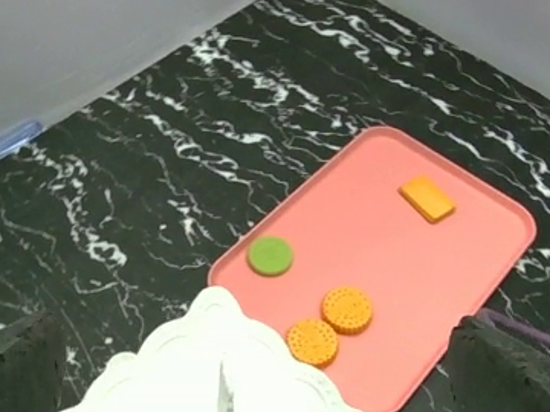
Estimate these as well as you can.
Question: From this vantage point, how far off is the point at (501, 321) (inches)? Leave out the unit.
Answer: 25.0

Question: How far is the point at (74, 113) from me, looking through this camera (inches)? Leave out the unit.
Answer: 30.3

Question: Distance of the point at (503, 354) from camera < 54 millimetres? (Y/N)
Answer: N.

